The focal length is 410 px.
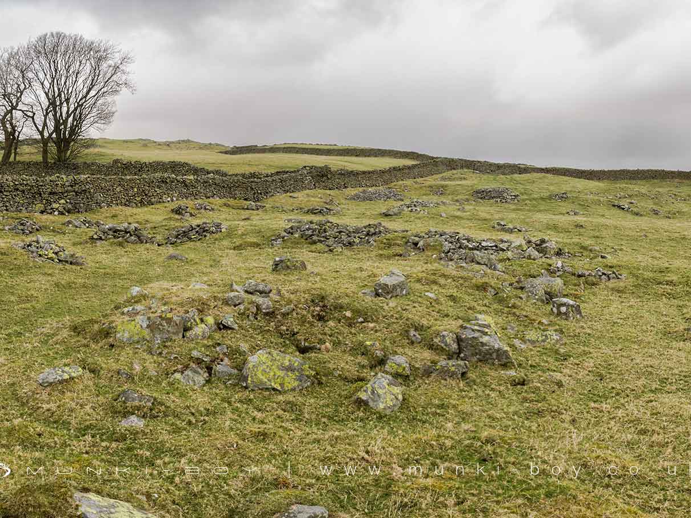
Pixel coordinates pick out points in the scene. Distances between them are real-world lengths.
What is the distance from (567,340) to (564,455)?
6631mm

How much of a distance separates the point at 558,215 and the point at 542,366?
1338 inches

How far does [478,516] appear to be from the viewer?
238 inches

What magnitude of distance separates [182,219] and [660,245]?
34.0m

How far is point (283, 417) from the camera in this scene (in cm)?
876

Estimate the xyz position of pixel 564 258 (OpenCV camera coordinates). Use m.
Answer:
(12.03, -0.03, 22.85)

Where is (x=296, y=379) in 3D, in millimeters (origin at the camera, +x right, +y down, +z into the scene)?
(-1177, 2911, 9975)

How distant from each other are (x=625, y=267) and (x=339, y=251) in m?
14.7

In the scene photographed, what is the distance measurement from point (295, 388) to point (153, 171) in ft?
149

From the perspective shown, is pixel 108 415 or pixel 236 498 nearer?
pixel 236 498

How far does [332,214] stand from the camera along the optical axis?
37586 mm

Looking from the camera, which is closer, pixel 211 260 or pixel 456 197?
pixel 211 260

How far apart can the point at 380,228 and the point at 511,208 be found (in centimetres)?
2403

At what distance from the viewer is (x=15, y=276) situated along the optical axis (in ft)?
53.0

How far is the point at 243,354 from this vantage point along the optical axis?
10.7m

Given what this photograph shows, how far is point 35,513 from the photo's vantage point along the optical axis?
485cm

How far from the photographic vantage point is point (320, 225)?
27207 mm

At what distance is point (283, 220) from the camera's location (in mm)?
32025

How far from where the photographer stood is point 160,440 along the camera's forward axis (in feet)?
24.6

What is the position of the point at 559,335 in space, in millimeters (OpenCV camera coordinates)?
(6995, 2509, 13603)

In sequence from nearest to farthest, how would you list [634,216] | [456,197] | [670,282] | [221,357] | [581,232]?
[221,357]
[670,282]
[581,232]
[634,216]
[456,197]

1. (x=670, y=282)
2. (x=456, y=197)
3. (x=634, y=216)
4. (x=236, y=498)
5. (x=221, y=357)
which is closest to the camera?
(x=236, y=498)
